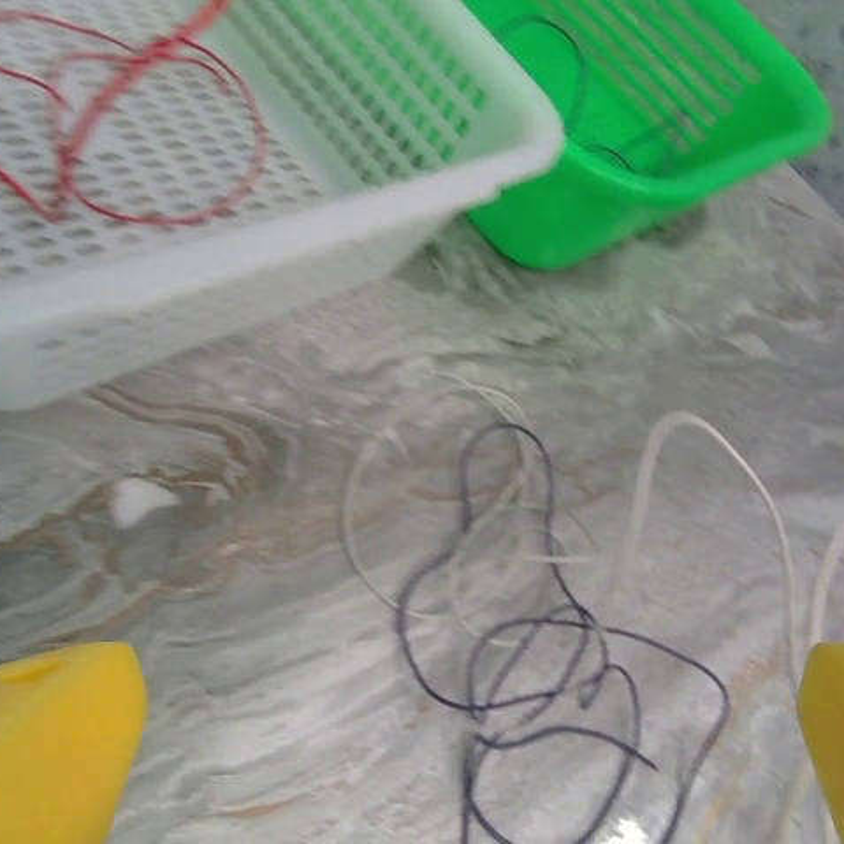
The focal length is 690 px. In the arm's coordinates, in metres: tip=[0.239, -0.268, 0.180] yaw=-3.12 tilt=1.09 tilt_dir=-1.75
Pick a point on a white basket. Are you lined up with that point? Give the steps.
White basket: pixel (403, 118)
Where the gripper would land, going straight down: (284, 804)
Gap right in the image ≈ 0.002 m
Gap up in the image ≈ 0.270 m
Image right, in the arm's axes = (cos(yaw), sin(yaw)) = (cos(-3.12), sin(-3.12)) = (-1.000, -0.022)
Image up, in the arm's axes = (-sin(yaw), cos(yaw)) = (0.022, -1.000)
Move = gap right × image right + gap up × image up = 0.002 × (-1.000, -0.022) + 0.270 × (0.022, -1.000) = (0.004, -0.270) m
Target = tip + move = (0.239, -0.268) + (0.004, -0.270) = (0.243, -0.538) m
Distance to move = √(0.004² + (-0.270)²) = 0.270 m
Lined up (within 0.02 m)? 0.270 ≥ 0.02, so no
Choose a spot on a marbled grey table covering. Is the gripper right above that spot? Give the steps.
Marbled grey table covering: pixel (755, 317)
Where the gripper would land, going straight down: (284, 804)
Gap right in the image ≈ 0.260 m
Gap up in the image ≈ 0.291 m
Image right, in the arm's axes = (cos(yaw), sin(yaw)) = (cos(-3.12), sin(-3.12)) = (-1.000, -0.022)
Image up, in the arm's axes = (-sin(yaw), cos(yaw)) = (0.022, -1.000)
Move = gap right × image right + gap up × image up = 0.260 × (-1.000, -0.022) + 0.291 × (0.022, -1.000) = (-0.254, -0.297) m
Target = tip + move = (0.239, -0.268) + (-0.254, -0.297) = (-0.015, -0.565) m
Distance to move = √((-0.254)² + (-0.297)²) = 0.391 m
Lined up (within 0.02 m)? 0.391 ≥ 0.02, so no
